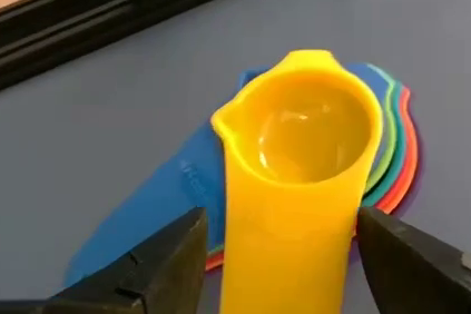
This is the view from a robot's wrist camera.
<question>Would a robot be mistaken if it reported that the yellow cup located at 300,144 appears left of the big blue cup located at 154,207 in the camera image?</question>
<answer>yes</answer>
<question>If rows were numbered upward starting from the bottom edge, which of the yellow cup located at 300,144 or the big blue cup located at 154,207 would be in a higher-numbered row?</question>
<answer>the yellow cup</answer>
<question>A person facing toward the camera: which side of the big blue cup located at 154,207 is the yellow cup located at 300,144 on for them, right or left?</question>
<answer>left</answer>
